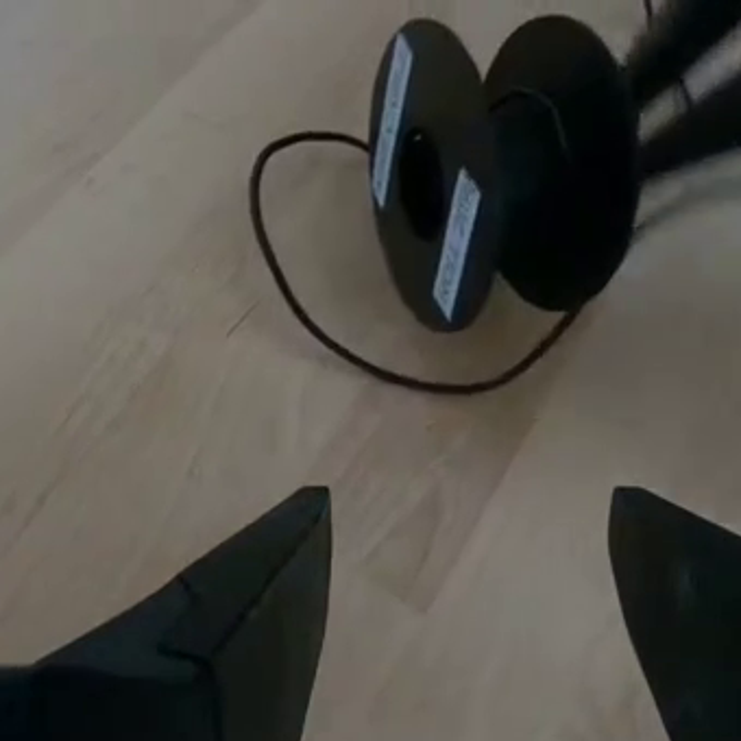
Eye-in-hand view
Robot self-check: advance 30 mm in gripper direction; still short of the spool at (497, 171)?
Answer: Yes.
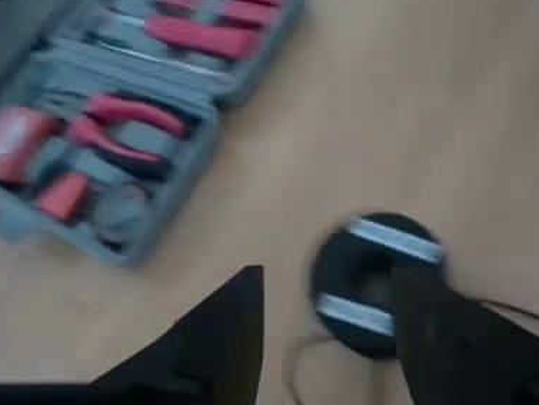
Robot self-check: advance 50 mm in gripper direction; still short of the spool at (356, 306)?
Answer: Yes.
